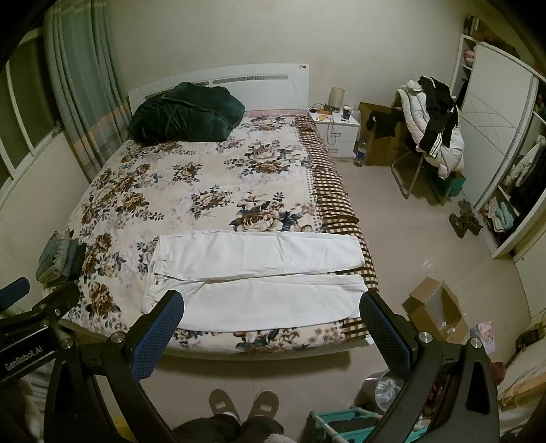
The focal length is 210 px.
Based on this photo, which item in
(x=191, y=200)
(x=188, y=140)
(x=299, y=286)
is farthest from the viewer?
(x=188, y=140)

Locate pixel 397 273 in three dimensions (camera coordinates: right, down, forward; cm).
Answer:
(89.0, 30.3, 129.4)

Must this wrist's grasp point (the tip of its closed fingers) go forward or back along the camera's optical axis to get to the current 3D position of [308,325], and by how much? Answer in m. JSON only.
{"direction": "forward", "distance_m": 0.520}

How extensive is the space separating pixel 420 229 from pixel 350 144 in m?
1.058

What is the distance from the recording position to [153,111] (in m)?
1.225

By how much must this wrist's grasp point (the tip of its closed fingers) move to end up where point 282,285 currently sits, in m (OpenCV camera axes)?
(0.034, 0.155, 0.597)

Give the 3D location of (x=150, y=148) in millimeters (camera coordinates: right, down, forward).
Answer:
(-925, -625, 1317)

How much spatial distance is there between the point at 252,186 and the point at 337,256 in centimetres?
54.1

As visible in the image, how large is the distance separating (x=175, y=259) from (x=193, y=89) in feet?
4.603

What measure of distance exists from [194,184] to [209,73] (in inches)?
49.61

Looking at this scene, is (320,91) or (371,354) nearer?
(371,354)

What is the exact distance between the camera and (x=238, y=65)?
1.454 metres

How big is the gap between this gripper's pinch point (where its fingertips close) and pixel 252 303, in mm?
613

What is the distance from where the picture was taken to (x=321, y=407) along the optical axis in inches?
30.68

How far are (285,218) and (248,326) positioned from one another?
1.521 ft

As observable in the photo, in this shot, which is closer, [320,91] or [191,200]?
[191,200]

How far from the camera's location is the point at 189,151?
1270 mm

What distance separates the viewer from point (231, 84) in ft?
5.055

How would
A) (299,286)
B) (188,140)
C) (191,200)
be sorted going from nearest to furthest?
(299,286)
(191,200)
(188,140)

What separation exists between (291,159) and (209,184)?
49.6cm

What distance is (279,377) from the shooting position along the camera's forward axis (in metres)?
0.888

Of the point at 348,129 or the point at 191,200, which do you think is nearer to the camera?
the point at 191,200

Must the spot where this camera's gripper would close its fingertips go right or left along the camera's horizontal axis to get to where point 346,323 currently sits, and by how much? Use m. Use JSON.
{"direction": "right", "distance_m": 0.256}

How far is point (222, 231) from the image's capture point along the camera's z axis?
0.857 meters

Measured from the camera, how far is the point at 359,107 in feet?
6.012

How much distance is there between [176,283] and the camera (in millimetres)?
726

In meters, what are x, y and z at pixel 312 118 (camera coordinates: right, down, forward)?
(0.358, -1.014, 1.681)
